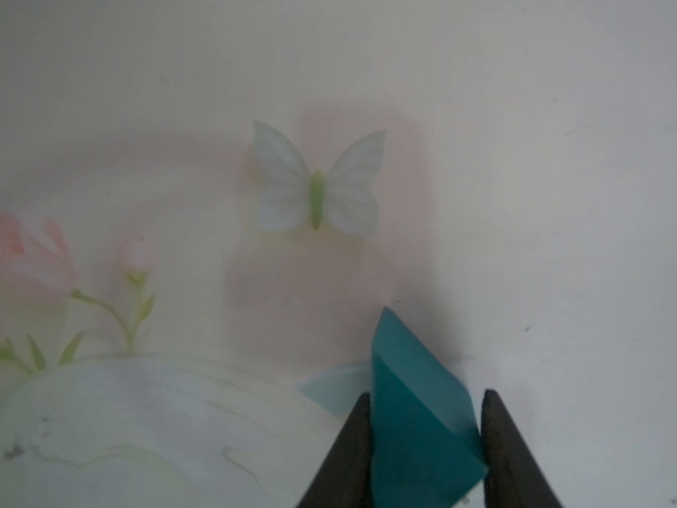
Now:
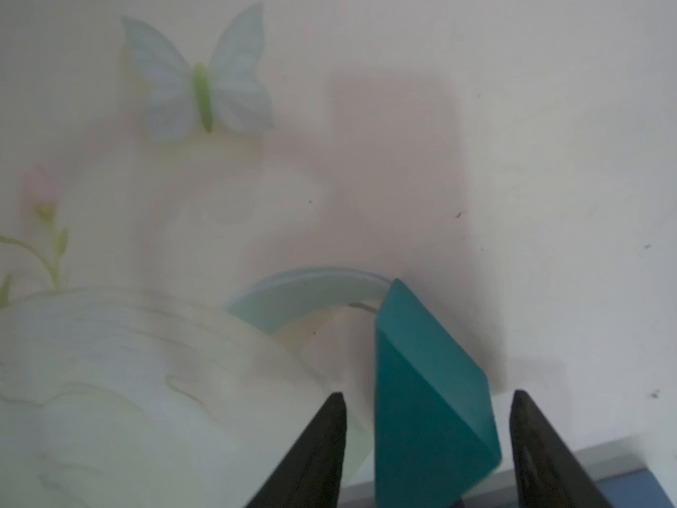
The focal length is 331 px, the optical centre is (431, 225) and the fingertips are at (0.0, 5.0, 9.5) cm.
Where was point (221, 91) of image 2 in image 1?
[334, 196]
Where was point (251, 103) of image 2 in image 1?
[360, 210]
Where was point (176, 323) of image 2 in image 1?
[245, 398]
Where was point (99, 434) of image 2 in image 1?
[137, 500]
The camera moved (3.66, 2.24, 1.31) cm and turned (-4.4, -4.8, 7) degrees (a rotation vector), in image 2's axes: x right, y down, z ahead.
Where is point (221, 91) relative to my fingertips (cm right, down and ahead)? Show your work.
Same point in image 1: (334, 196)
Lens distortion: small
With the camera's turn undone = (334, 196) rotated by (4.4, 4.8, -7) degrees = (358, 181)
Parallax in x = 358 - 221 = 137 px
Pixels from centre = 358 - 431 = -73 px
Depth = (focal length · move right - pixels from centre · move ahead) / parallax = (331 · 3.66 - (-73) · 1.31) / 137 = (1211.46 - (-95.63)) / 137 = 1307.09 / 137 = 9.5 cm
Right of the camera ≈ -6.1 cm
Down from the camera ≈ -3.6 cm
Offset = (right, down, depth) - fingertips = (-6.1, -3.6, 9.5) - (0.0, 5.0, 9.5) = (-6.1, -8.6, 0.0) cm
If I closed now, would that point be between the fingertips? no
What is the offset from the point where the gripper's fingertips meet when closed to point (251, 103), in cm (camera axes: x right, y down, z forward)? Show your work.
Same point in image 1: (360, 210)
Lens distortion: small
With the camera's turn undone = (360, 210) rotated by (4.4, 4.8, -7) degrees = (385, 192)
Parallax in x = 385 - 251 = 134 px
Pixels from centre = 385 - 431 = -46 px
Depth = (focal length · move right - pixels from centre · move ahead) / parallax = (331 · 3.66 - (-46) · 1.31) / 134 = (1211.46 - (-60.26)) / 134 = 1271.72 / 134 = 9.5 cm
Right of the camera ≈ -5.1 cm
Down from the camera ≈ -3.3 cm
Offset = (right, down, depth) - fingertips = (-5.1, -3.3, 9.5) - (0.0, 5.0, 9.5) = (-5.1, -8.3, 0.0) cm
If I closed now, would that point be between the fingertips? no
